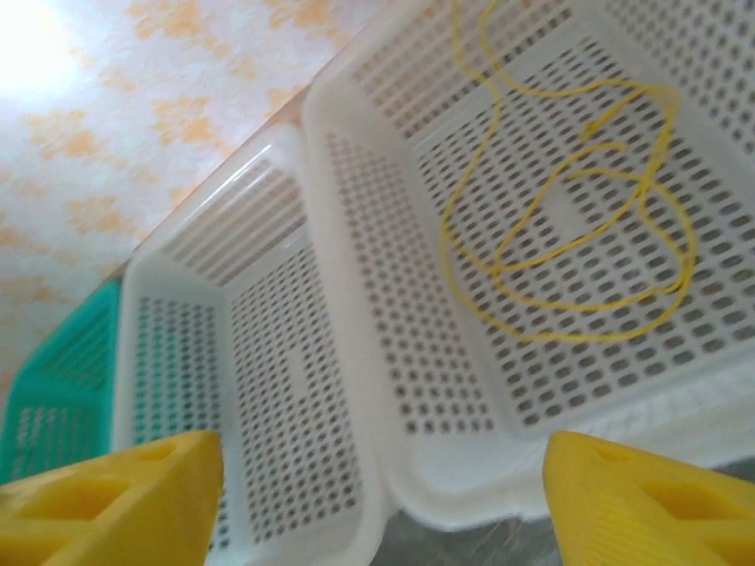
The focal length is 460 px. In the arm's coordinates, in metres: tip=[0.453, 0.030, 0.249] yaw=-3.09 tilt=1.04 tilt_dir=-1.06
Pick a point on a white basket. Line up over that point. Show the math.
White basket: pixel (467, 407)
Going straight down, the gripper lands at: (624, 472)
Gap right in the picture ~ -0.077 m
Gap up in the picture ~ 0.040 m
Picture right, in the arm's axes = (cos(yaw), sin(yaw)) = (cos(-3.09), sin(-3.09)) = (-0.999, -0.052)
Picture up, in the arm's axes = (-sin(yaw), cos(yaw)) = (0.052, -0.999)
Move = gap right * picture right + gap up * picture up = -0.077 * (-0.999, -0.052) + 0.040 * (0.052, -0.999) = (0.079, -0.036) m
Goal = tip + move = (0.453, 0.030) + (0.079, -0.036) = (0.532, -0.006) m
Length of the move = sqrt(0.079**2 + (-0.036)**2) = 0.087 m
Lined up before moving (within 0.02 m)? 0.087 >= 0.02, so no
